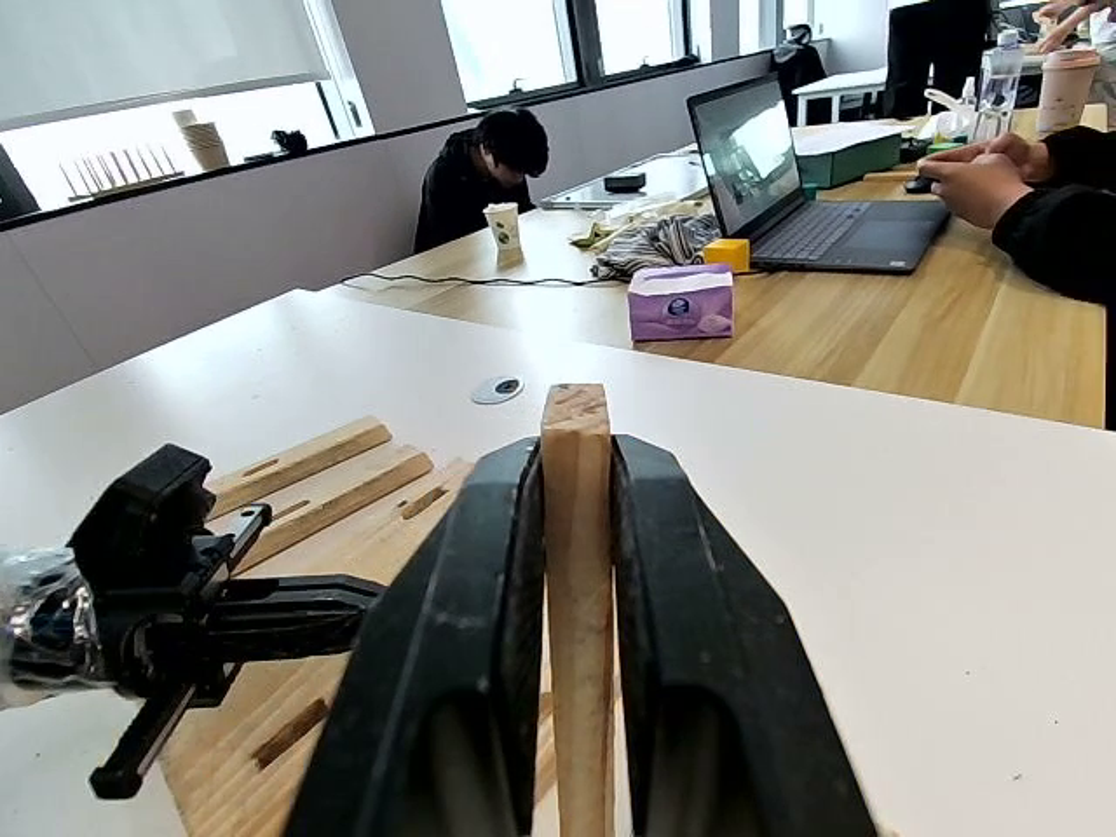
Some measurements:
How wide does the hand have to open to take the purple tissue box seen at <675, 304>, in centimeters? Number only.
11.6
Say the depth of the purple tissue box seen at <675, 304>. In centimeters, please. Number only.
60.9
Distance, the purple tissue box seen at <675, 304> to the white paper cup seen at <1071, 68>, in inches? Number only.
38.8
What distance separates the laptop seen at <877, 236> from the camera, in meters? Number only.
0.780
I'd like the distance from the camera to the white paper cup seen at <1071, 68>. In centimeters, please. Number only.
92.1
